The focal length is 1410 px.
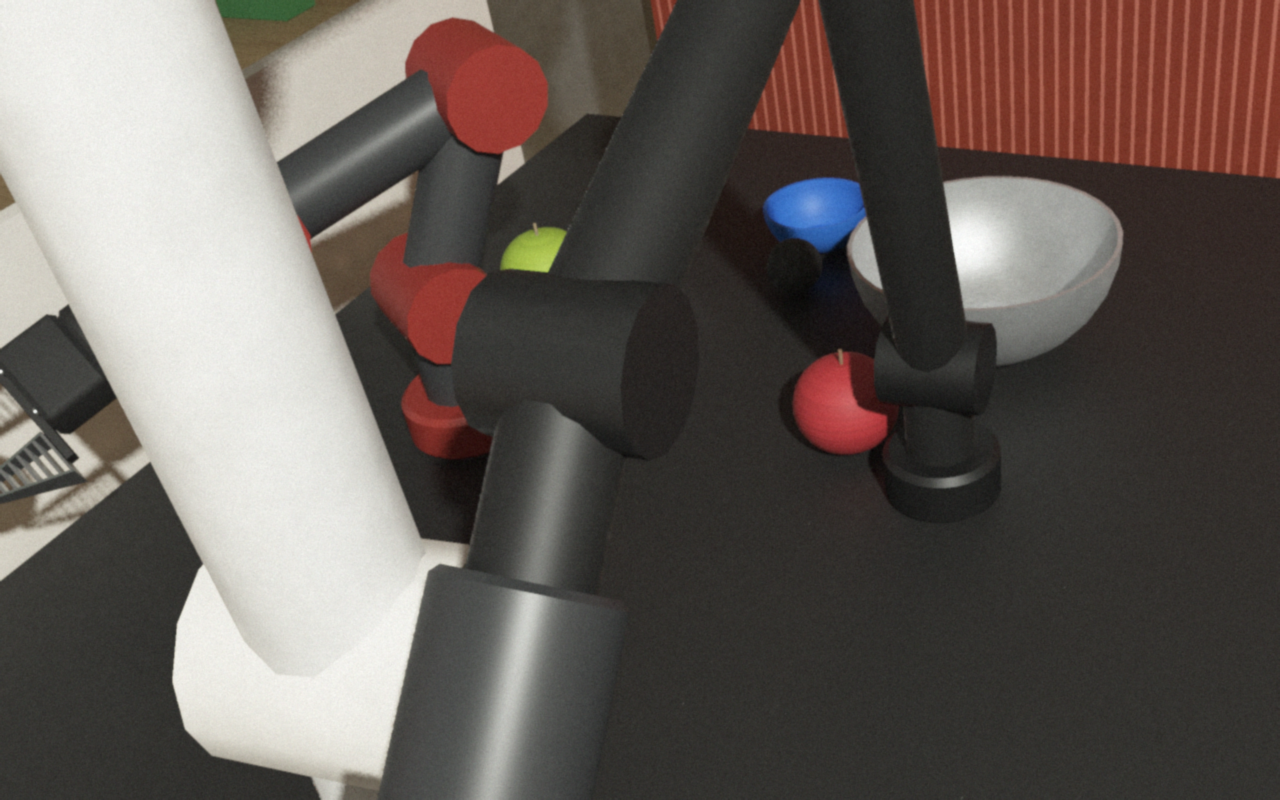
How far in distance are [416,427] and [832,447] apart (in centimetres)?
29.6

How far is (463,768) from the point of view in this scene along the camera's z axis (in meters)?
0.394

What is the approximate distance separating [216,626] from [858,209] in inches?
28.94

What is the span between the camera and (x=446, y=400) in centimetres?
99.2

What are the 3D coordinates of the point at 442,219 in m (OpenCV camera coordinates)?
(-0.130, -0.119, 0.925)

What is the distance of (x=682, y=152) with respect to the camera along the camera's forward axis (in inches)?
18.04

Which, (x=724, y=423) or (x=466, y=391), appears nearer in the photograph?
(x=466, y=391)

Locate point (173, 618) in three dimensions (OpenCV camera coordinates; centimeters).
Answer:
(-30.2, 14.1, 91.0)

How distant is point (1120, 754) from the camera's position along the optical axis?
0.700 metres

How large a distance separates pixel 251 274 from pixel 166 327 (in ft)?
0.103

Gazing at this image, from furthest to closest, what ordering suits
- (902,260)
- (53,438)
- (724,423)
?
1. (724,423)
2. (53,438)
3. (902,260)

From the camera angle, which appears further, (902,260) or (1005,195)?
(1005,195)

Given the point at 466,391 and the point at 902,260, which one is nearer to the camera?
the point at 466,391

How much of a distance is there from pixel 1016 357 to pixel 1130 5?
20.16 inches

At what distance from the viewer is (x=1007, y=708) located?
2.412ft

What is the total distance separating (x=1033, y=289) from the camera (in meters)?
1.035

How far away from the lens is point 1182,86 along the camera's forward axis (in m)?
1.298

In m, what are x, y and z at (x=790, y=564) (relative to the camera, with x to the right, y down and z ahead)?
(0.091, 0.100, 0.853)

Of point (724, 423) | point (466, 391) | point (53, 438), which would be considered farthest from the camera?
point (724, 423)

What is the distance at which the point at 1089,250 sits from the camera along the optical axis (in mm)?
1001

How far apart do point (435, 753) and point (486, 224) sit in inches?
23.23

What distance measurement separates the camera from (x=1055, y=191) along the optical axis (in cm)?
101.9

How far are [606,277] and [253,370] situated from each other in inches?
4.90
